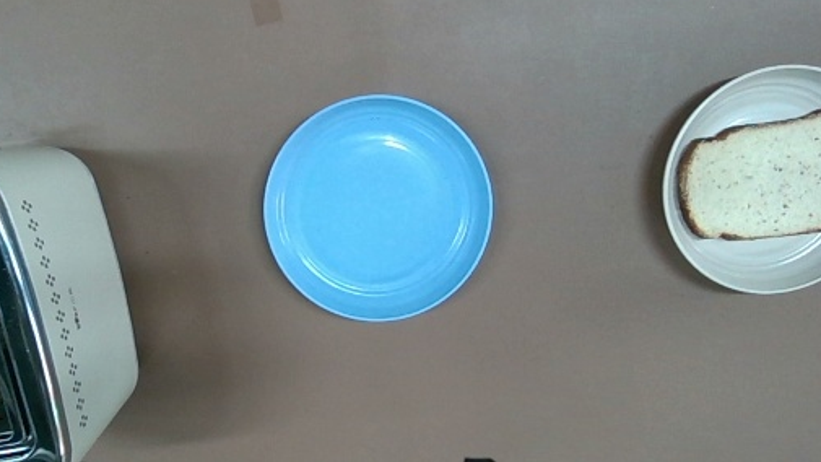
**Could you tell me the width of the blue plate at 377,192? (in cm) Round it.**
It's about 20 cm across.

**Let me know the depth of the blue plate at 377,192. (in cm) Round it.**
It's roughly 56 cm from the lens.

